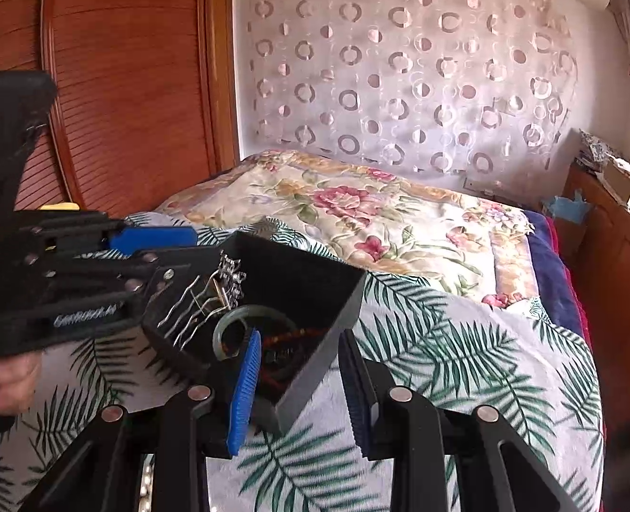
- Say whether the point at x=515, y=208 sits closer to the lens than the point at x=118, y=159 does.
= no
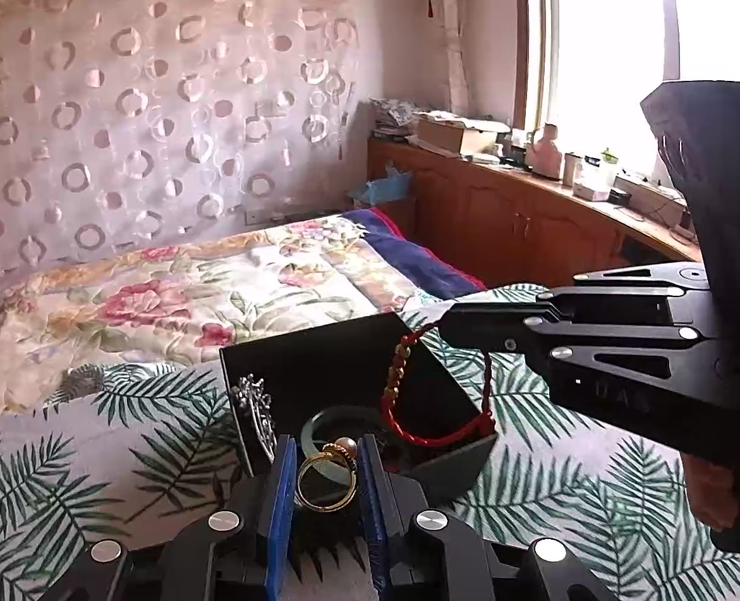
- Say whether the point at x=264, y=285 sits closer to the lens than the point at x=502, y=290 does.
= no
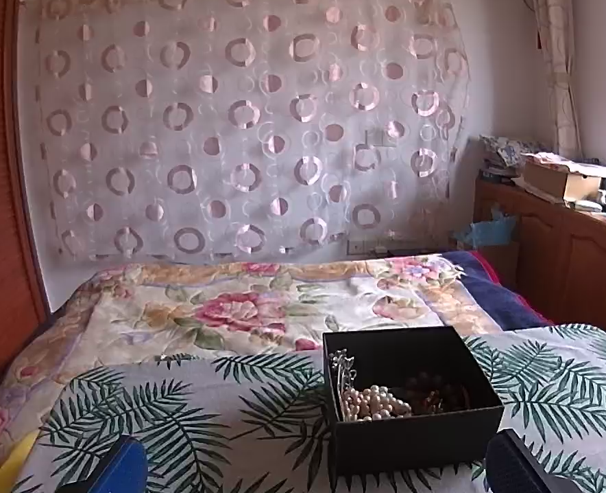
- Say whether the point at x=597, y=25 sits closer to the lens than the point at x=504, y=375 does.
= no
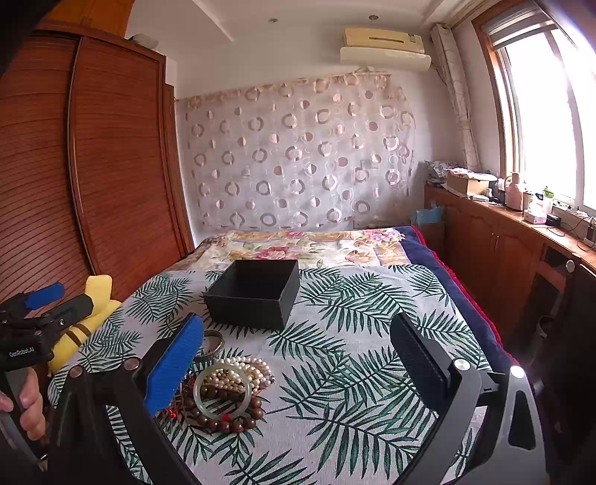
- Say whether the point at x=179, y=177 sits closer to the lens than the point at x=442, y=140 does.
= no
